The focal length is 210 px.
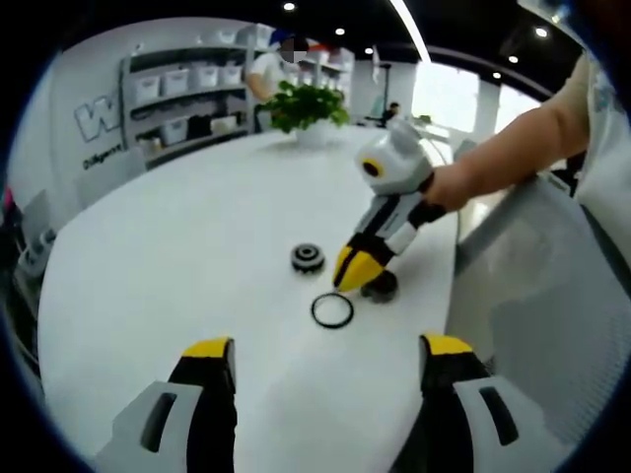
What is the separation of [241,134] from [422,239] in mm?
2849

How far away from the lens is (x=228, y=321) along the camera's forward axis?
0.20 m

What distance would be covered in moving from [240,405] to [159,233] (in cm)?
35.6

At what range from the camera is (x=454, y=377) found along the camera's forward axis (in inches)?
2.30

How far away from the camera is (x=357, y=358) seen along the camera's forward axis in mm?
175

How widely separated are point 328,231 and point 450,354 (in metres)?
0.28

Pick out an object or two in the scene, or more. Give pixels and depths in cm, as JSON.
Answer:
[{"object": "dark-rimmed wheel", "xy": [307, 259], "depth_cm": 25.5}, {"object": "bare silver wheel", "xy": [382, 286], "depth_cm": 22.1}]

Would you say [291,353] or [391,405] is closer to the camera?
[391,405]

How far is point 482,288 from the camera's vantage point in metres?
0.23

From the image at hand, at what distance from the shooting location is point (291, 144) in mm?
888

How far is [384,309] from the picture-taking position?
219 millimetres

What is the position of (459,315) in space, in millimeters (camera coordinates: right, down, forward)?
(188, 100, 229)

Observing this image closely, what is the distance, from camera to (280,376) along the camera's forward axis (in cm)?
15.8

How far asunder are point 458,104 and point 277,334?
18.068 feet

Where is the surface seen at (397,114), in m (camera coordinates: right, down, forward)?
(1.677, -2.842, 3.833)

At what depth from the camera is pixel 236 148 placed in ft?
2.90

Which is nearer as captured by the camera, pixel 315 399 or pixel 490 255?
pixel 315 399
